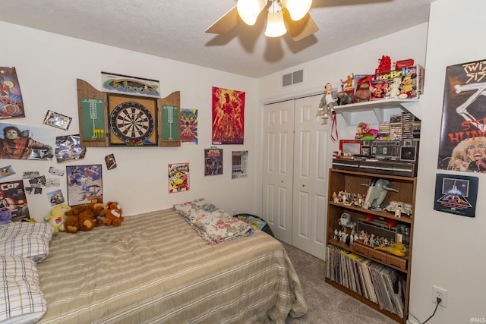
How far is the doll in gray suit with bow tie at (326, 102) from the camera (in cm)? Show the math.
Opposite edges: (330, 83), (319, 115)
Actual size ≈ 34.2 cm
Size in the image = √((330 - 319)² + (115 - 83)²) = 34 px
Focal length ≈ 220 px
Depth = focal length · actual size / size in the image = 220 · 34.2 / 34 = 221.3 cm
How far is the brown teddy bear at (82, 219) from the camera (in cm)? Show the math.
Opposite edges: (64, 213), (104, 207)
Actual size ≈ 38.1 cm
Size in the image = √((104 - 64)² + (213 - 207)²) = 40 px
Depth = focal length · actual size / size in the image = 220 · 38.1 / 40 = 209.6 cm
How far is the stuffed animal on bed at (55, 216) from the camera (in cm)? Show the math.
Opposite edges: (70, 206), (53, 228)
Actual size ≈ 25.2 cm
Size in the image = √((70 - 53)² + (228 - 206)²) = 28 px
Depth = focal length · actual size / size in the image = 220 · 25.2 / 28 = 198.0 cm
